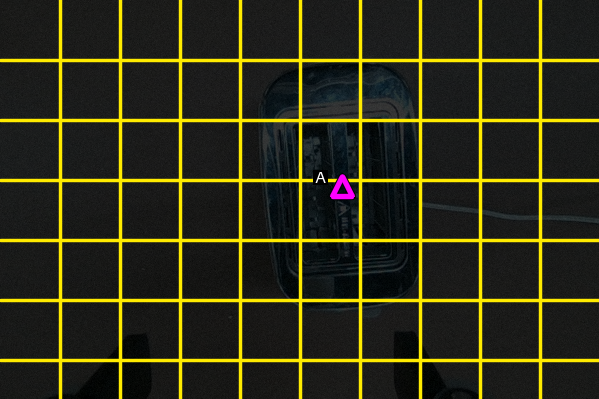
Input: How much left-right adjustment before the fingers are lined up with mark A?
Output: Right by 5.6 centimetres
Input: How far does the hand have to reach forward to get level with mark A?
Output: Approximately 25.4 centimetres
